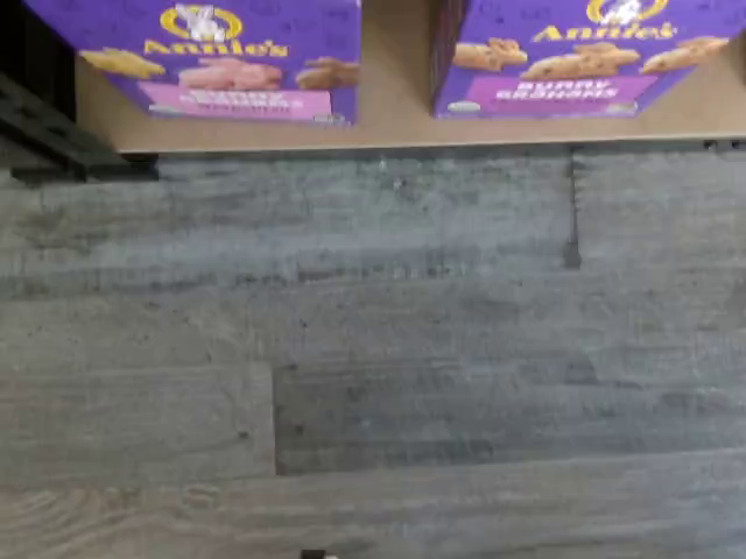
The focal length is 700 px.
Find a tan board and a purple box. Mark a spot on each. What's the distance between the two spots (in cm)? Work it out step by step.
Tan board: pixel (705, 107), depth: about 48.4 cm
Purple box: pixel (231, 58), depth: about 34.2 cm
Offset in the image plane: about 29.4 cm
Depth offset = 48.4 - 34.2 = 14.2 cm
Distance = sqrt(offset in the image plane^2 + depth offset^2) = sqrt(29.4^2 + 14.2^2) = 32.6 cm
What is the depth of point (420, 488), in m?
0.53
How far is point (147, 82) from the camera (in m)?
0.38
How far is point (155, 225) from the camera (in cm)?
54.0
